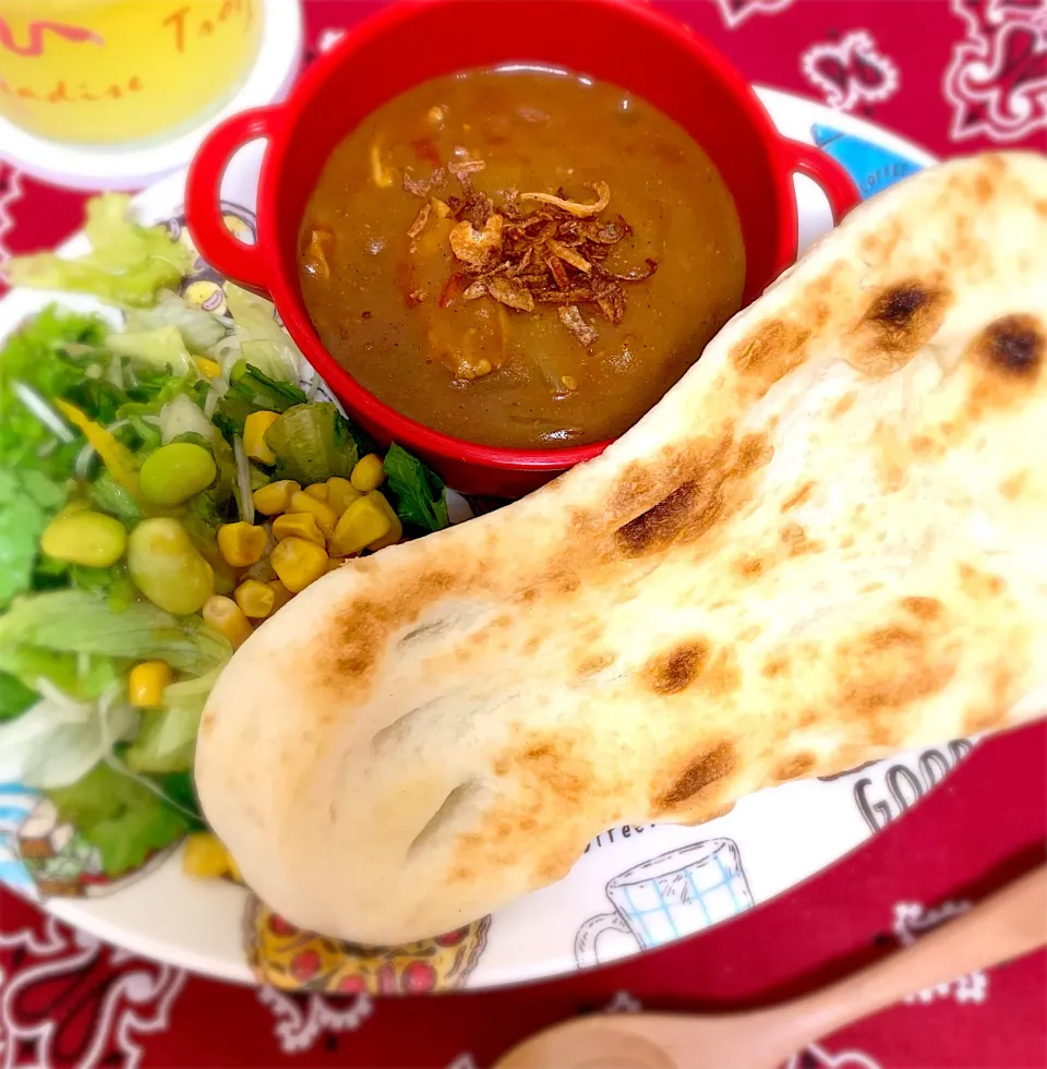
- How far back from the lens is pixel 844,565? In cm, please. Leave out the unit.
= 22.1
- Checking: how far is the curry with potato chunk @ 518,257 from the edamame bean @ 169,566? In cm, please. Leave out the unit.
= 7.9
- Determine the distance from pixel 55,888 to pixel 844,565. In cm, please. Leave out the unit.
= 13.7
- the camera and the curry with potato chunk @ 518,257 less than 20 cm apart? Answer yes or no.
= no
